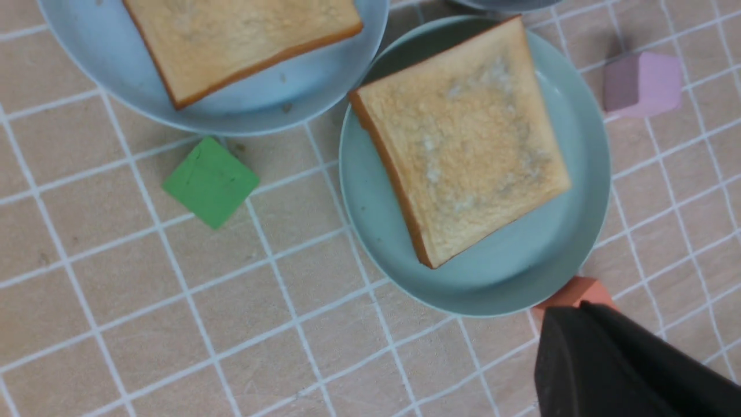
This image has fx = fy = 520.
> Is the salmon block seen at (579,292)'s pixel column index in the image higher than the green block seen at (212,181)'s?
yes
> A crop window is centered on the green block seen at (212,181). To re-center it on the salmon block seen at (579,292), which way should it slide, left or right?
right
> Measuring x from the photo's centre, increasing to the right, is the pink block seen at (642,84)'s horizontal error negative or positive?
positive
